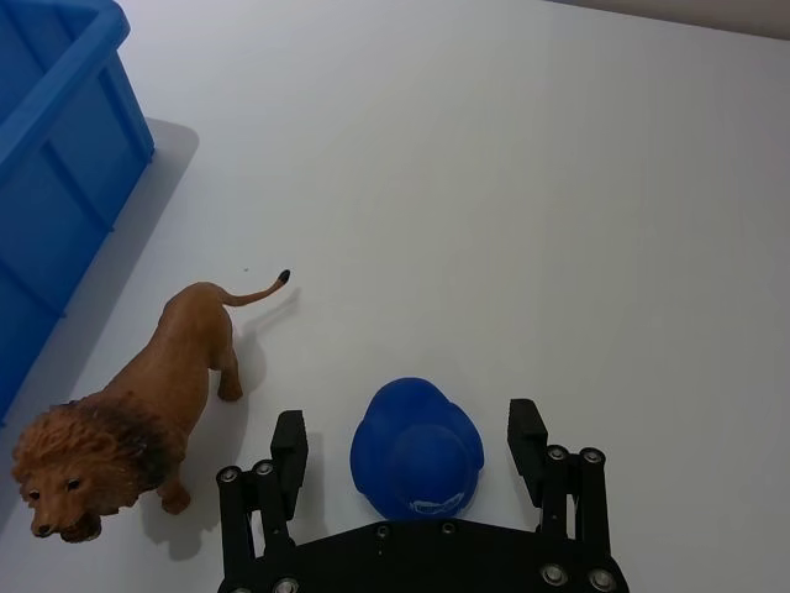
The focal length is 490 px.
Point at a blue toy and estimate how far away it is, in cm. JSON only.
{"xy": [417, 460], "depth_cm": 15.0}
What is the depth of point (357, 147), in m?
0.273
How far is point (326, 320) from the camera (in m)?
0.215
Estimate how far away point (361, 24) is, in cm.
33.9
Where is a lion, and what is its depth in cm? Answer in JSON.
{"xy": [161, 395], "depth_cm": 14.3}
